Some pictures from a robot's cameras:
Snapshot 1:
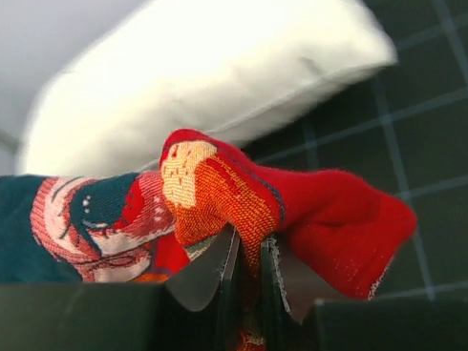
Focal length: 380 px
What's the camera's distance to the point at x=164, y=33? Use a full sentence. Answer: The range from the camera to the point at x=164, y=33 is 466 mm.
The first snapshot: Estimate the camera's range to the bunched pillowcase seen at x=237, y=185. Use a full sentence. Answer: The bunched pillowcase seen at x=237, y=185 appears at a camera distance of 128 mm.
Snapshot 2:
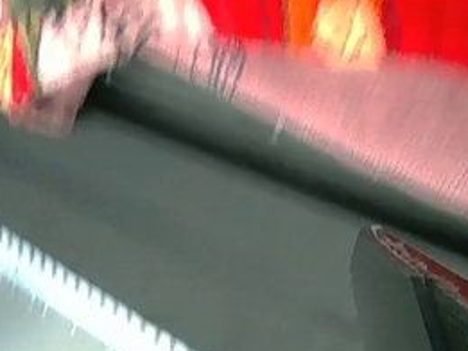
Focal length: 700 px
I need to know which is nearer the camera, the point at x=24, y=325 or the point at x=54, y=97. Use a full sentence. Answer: In the depth comparison of the point at x=24, y=325 and the point at x=54, y=97, the closer one is the point at x=54, y=97.
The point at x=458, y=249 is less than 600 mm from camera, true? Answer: yes
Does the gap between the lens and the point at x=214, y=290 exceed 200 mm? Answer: yes
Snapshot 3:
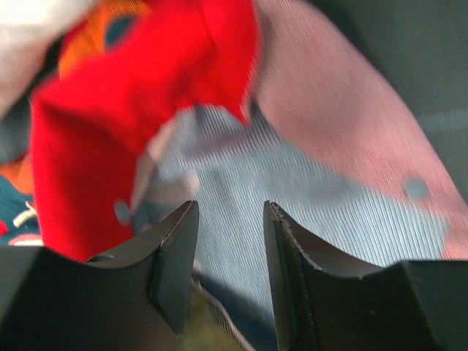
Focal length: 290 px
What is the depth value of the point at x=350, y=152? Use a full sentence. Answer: The depth of the point at x=350, y=152 is 170 mm.
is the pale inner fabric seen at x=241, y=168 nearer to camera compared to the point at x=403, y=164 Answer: no
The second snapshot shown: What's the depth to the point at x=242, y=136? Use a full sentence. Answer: The camera is separated from the point at x=242, y=136 by 325 mm.
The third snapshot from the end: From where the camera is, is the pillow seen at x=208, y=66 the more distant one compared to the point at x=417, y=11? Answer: no
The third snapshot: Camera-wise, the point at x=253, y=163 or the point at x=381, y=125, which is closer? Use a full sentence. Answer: In the comparison between the point at x=253, y=163 and the point at x=381, y=125, the closer to the camera is the point at x=381, y=125.
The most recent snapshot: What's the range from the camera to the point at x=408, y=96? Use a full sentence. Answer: The point at x=408, y=96 appears at a camera distance of 147 mm.
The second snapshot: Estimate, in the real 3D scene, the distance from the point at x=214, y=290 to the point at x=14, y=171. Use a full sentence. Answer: The actual distance between the point at x=214, y=290 and the point at x=14, y=171 is close to 161 mm.
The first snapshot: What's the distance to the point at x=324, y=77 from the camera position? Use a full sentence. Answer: The camera depth at the point at x=324, y=77 is 404 mm.
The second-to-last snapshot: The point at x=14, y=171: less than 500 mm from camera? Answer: yes
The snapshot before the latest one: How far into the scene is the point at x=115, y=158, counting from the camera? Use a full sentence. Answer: The z-distance from the camera to the point at x=115, y=158 is 374 mm.
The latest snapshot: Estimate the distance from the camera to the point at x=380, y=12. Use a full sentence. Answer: The z-distance from the camera to the point at x=380, y=12 is 142 mm.
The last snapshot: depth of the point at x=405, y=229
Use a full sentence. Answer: The point at x=405, y=229 is at a depth of 167 mm.
